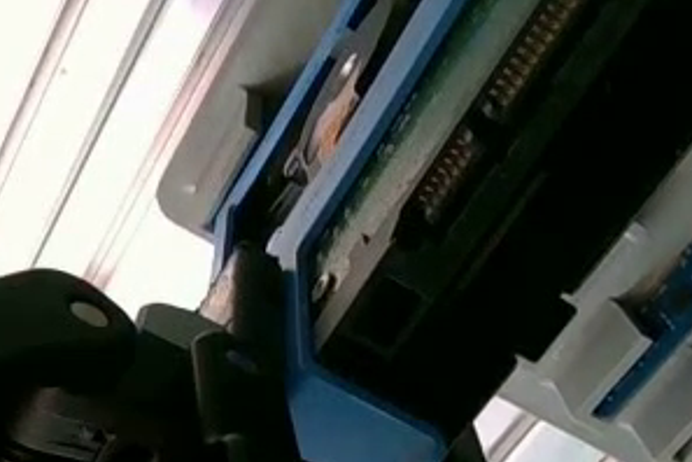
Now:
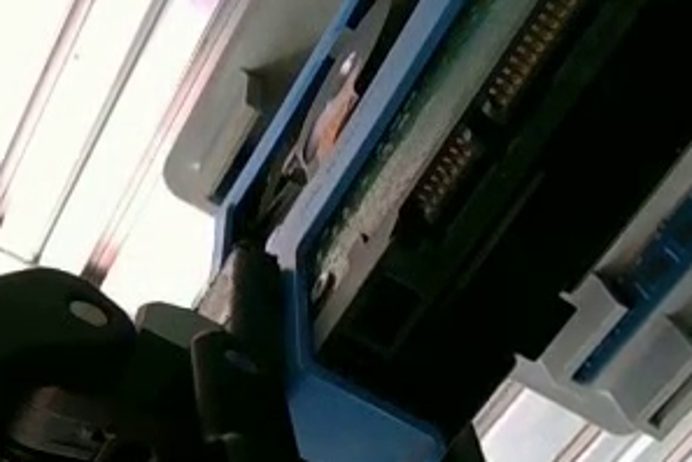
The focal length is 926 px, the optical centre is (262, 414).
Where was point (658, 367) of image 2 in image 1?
[683, 401]
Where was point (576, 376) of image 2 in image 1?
[597, 411]
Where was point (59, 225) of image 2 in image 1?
[47, 249]
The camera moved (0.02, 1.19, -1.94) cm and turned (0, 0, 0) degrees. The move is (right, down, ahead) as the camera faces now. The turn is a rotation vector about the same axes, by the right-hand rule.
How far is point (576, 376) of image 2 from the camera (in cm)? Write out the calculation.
In image 1: (597, 411)
Lens distortion: small
Without the rotation = (597, 411) rotated by (0, 0, 0) degrees = (597, 411)
Parallax in y = 411 − 376 = 35 px
Pixels from centre = 411 − 414 = -3 px
Depth = (focal length × move down − pixels from centre × move ahead) / parallax = (926 × 1.19 − (-3) × (-1.94)) / 35 = (1101.94 − 5.82) / 35 = 1096.12 / 35 = 31.3 cm
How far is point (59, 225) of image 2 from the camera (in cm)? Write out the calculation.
In image 1: (47, 249)
Lens distortion: small
Without the rotation = (47, 249) rotated by (0, 0, 0) degrees = (47, 249)
Parallax in y = 249 − 225 = 24 px
Pixels from centre = 249 − 414 = -165 px
Depth = (focal length × move down − pixels from centre × move ahead) / parallax = (926 × 1.19 − (-165) × (-1.94)) / 24 = (1101.94 − 320.1) / 24 = 781.84 / 24 = 32.6 cm
